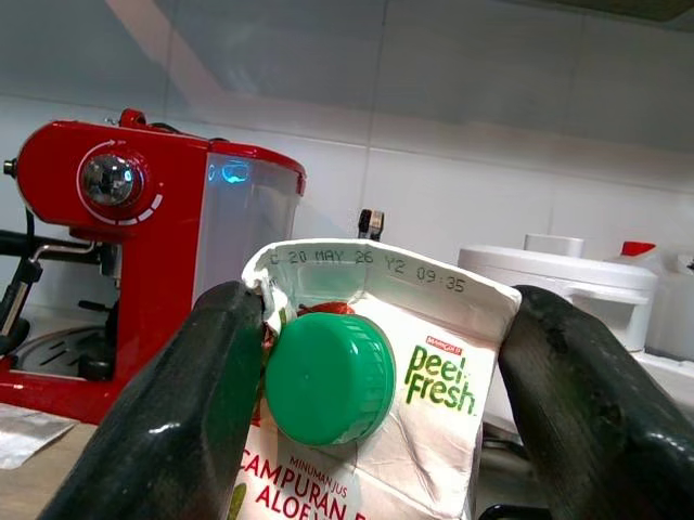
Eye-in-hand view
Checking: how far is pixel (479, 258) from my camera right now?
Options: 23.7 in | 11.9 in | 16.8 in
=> 16.8 in
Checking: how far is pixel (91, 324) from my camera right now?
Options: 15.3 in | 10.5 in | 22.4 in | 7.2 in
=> 22.4 in
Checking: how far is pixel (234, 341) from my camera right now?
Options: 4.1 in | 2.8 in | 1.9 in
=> 2.8 in
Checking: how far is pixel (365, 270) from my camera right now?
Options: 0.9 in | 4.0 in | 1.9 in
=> 4.0 in
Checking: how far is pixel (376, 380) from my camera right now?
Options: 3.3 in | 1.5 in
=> 3.3 in
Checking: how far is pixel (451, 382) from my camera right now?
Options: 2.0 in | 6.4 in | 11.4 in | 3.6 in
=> 3.6 in
